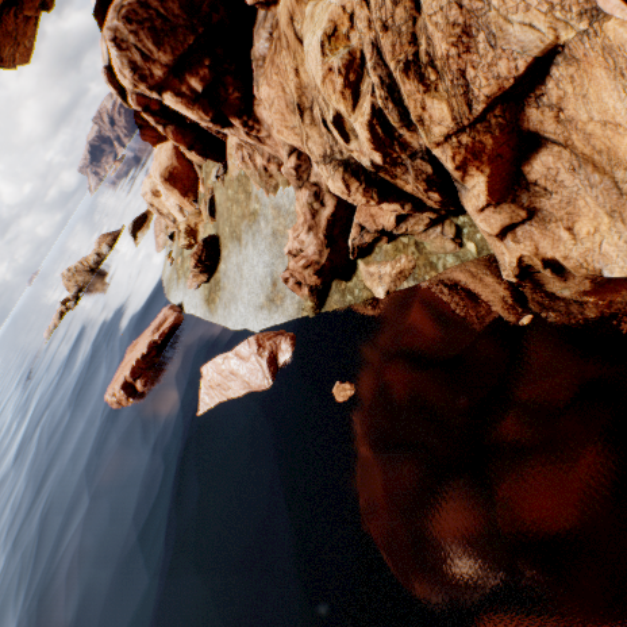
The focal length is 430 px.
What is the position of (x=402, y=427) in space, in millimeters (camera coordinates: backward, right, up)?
(-6621, 1354, -1695)

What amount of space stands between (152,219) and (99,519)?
25593 mm

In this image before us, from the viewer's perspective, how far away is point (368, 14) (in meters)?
4.54

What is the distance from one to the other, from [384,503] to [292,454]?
8.38 feet

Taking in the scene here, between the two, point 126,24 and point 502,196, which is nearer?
point 502,196

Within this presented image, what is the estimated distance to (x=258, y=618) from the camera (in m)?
7.46

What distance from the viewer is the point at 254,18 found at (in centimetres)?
698

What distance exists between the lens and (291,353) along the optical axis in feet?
32.8

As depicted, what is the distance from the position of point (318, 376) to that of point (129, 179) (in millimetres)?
81333

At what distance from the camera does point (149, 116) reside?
11943 mm

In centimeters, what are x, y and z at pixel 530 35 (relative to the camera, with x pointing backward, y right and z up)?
(-385, 214, 274)

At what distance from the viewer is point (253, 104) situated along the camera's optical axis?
7808 millimetres

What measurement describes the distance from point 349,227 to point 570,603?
6363 mm

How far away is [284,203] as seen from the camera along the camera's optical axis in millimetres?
10312

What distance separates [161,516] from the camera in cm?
1155

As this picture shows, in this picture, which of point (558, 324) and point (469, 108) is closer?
point (469, 108)

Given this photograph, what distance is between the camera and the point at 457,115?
4480 millimetres

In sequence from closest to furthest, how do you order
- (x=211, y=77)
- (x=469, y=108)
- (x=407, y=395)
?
(x=469, y=108) < (x=407, y=395) < (x=211, y=77)

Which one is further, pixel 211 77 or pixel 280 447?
pixel 280 447

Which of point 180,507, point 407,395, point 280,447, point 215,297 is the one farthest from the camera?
point 215,297

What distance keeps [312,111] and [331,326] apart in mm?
4616

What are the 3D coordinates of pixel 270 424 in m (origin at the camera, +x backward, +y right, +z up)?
(-9.48, -0.86, -2.30)

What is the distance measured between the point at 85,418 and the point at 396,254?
65.5 ft
